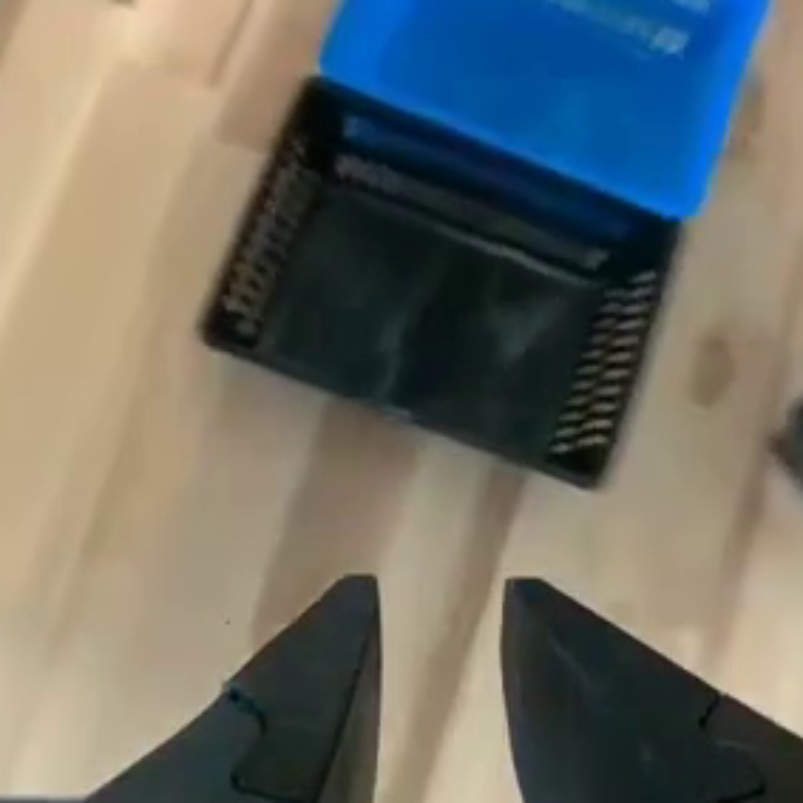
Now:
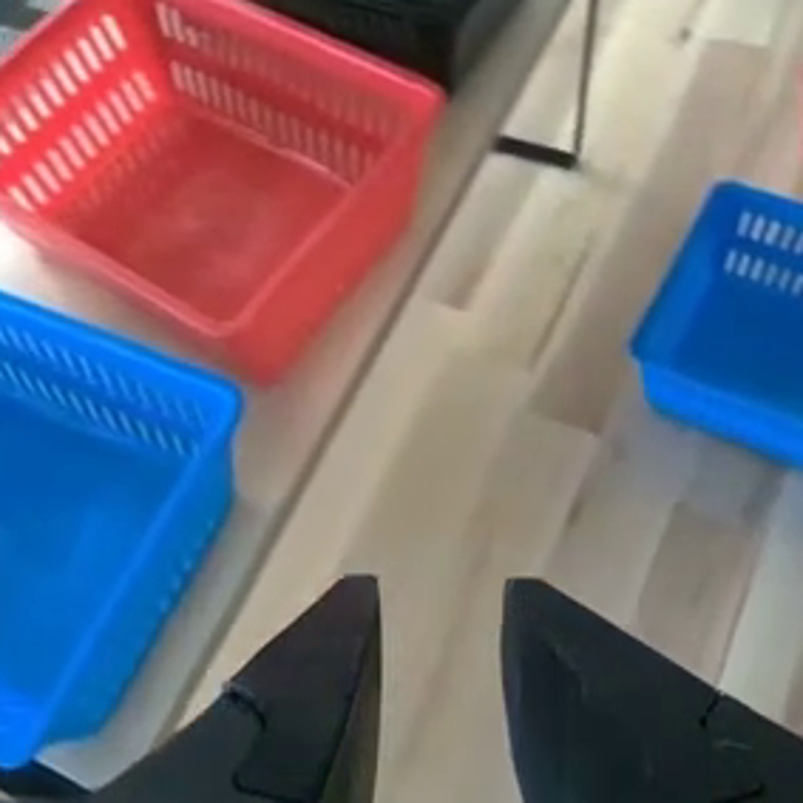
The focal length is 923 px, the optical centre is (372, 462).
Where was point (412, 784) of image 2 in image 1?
[105, 578]
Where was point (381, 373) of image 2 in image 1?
[27, 93]
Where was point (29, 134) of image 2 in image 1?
out of view
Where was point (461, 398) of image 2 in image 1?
[130, 124]
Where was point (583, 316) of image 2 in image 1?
[273, 15]
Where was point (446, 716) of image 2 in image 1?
[138, 501]
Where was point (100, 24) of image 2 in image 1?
out of view
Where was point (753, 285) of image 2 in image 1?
out of view
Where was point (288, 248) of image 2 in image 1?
out of view
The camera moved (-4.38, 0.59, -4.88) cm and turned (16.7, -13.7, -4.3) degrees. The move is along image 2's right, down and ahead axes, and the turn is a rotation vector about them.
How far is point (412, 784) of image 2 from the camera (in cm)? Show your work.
Same point in image 1: (105, 578)
Lens distortion: small
Corrected for the turn = (105, 578) rotated by (-16.7, 13.7, 4.3) degrees = (304, 846)
Shift in x = 304 - 412 = -108 px
Pixels from centre = 304 - 372 = -68 px
Depth = (focal length * move right - pixels from centre * move ahead) / shift = (923 * (-4.38) - (-68) * (-4.88)) / (-108) = (-4042.74 - 331.84) / (-108) = -4374.58 / (-108) = 40.5 cm
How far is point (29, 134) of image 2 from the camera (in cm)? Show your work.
Same point in image 1: out of view, so can't triangulate
Estimated depth: about 34.2 cm
